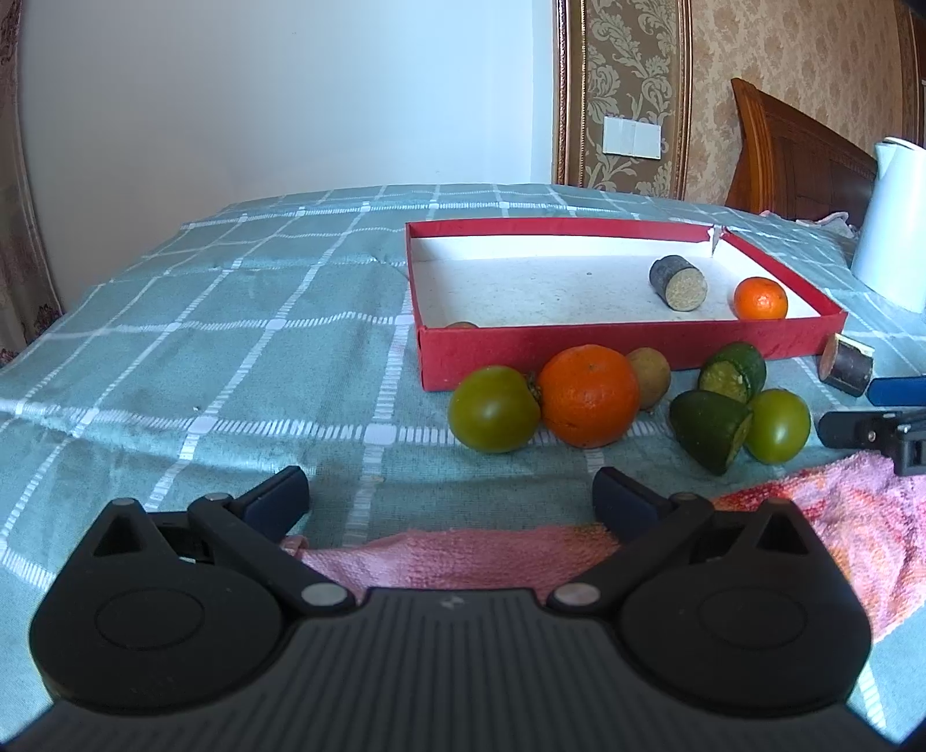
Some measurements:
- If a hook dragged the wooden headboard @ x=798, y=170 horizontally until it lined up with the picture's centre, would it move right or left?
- Left.
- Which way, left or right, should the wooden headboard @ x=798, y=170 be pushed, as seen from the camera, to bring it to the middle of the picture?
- Left.
